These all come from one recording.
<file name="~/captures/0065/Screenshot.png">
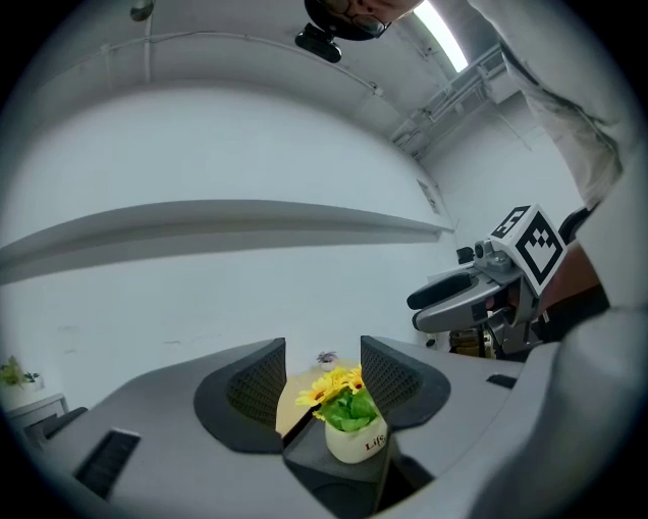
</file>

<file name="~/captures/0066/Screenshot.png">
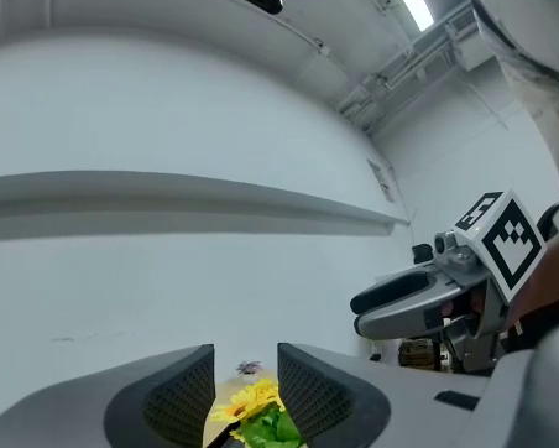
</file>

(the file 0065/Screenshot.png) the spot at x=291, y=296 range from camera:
71 cm
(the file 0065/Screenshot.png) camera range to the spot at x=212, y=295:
54 cm
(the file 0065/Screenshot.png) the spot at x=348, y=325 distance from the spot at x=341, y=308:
11 cm
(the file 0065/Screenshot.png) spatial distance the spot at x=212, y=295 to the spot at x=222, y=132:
88 cm
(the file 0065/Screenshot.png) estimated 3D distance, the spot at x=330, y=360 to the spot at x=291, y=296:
33 cm
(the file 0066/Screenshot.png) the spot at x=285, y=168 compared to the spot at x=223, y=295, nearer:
The spot at x=223, y=295
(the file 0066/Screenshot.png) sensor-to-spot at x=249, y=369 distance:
50 cm
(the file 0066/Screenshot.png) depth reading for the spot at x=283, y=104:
145 cm
